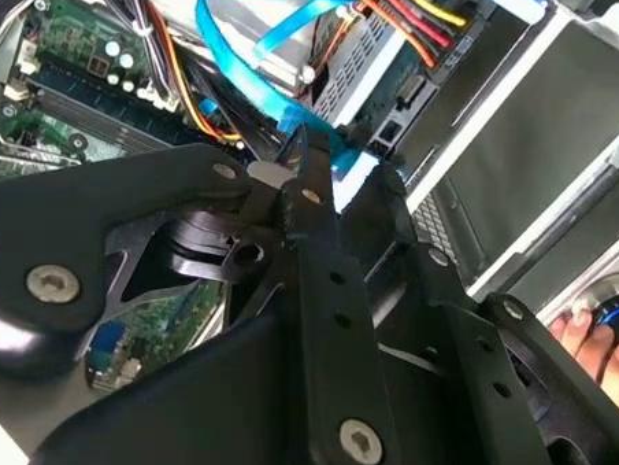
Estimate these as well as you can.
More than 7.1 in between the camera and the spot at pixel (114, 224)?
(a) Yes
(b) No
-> (b) No
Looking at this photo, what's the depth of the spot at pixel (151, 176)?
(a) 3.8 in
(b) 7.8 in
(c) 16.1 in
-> (a) 3.8 in
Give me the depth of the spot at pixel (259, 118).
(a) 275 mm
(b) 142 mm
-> (a) 275 mm
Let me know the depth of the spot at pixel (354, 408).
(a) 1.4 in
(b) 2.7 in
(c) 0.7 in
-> (b) 2.7 in
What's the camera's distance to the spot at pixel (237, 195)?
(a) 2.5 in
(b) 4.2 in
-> (b) 4.2 in
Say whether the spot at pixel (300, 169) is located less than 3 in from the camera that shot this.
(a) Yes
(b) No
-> (b) No
